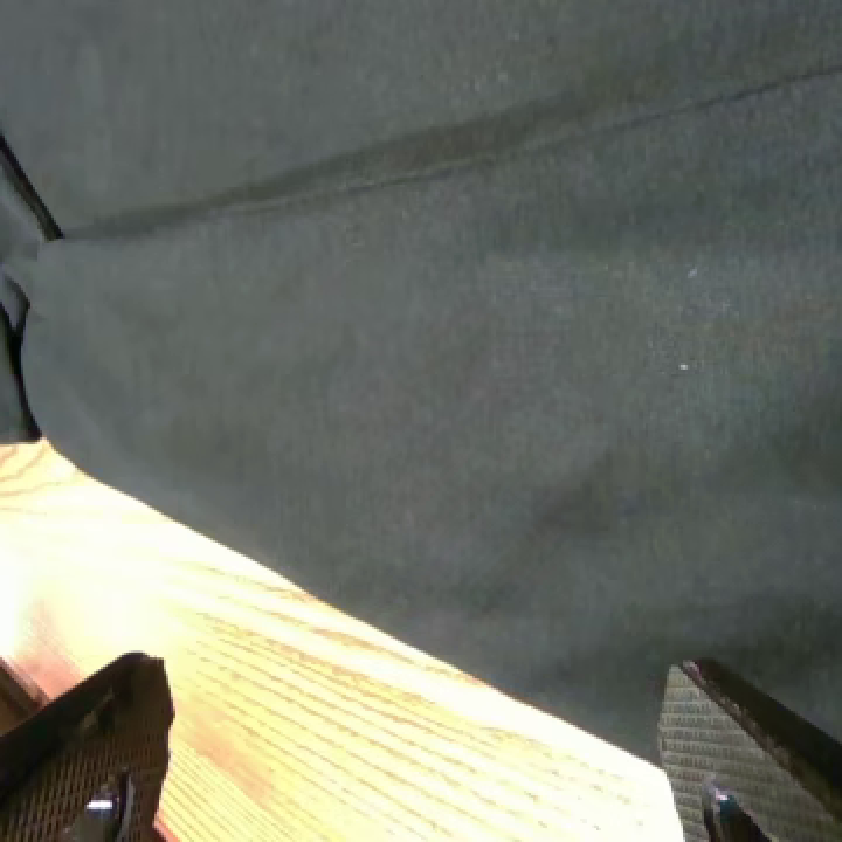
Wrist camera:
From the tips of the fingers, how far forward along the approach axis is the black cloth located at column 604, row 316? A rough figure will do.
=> 0.07 metres
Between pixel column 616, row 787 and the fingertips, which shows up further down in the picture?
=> pixel column 616, row 787
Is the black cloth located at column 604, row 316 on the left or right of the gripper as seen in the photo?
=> right
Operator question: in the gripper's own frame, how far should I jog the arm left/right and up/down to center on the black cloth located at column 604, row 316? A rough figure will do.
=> right by 0.04 metres, up by 0.03 metres
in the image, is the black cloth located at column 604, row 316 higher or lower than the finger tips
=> higher
